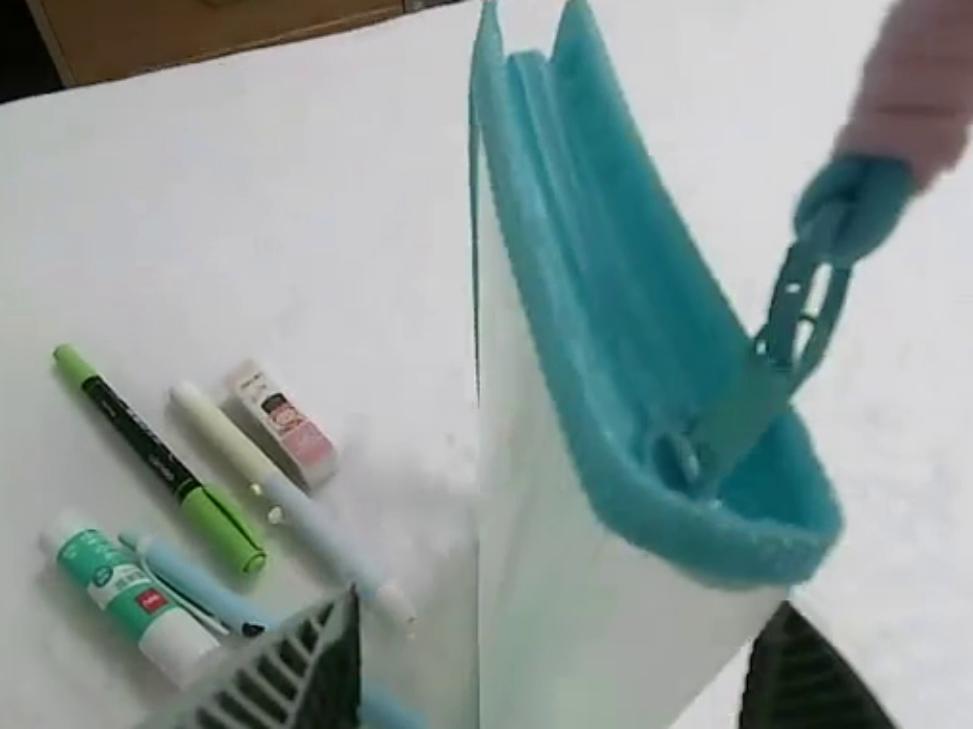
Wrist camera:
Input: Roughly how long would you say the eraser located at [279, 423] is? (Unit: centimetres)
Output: 5
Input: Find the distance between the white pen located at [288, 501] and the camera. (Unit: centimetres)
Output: 30
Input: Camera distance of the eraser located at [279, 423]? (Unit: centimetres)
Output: 31
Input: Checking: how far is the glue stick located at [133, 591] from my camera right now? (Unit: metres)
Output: 0.28
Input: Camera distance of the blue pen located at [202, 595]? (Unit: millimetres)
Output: 290
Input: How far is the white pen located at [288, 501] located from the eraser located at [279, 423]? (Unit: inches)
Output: 1
